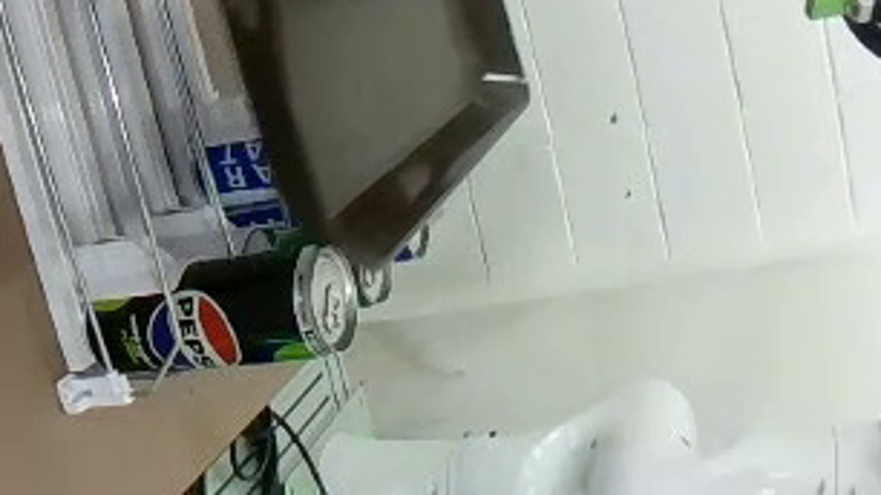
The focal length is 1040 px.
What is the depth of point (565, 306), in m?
2.14
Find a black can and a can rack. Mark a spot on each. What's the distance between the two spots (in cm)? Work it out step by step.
Black can: pixel (269, 306), depth ≈ 48.8 cm
Can rack: pixel (107, 110), depth ≈ 58.9 cm
Difference in the image plane ≈ 14.5 cm
Depth difference = 58.9 − 48.8 = 10.1 cm
Distance = √(difference in the image plane² + depth difference²) = √(14.5² + 10.1²) = 17.7 cm
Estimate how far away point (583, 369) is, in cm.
216.3
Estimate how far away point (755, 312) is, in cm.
199.4
